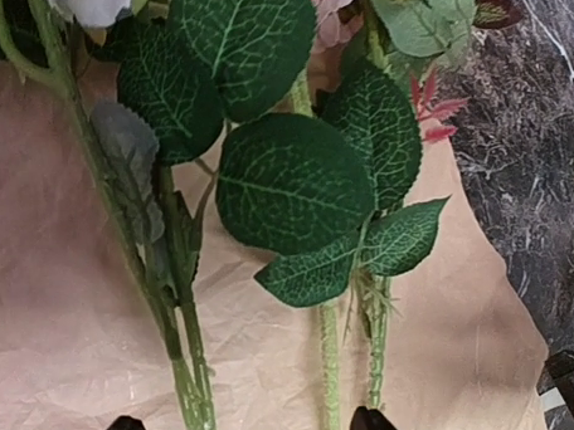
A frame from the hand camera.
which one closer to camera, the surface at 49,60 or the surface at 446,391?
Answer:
surface at 49,60
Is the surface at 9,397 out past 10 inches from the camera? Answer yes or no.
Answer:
No.
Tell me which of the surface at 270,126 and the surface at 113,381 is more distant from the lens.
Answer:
surface at 113,381
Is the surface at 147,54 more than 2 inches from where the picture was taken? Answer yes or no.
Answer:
Yes.
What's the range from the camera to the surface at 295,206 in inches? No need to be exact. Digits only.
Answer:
4
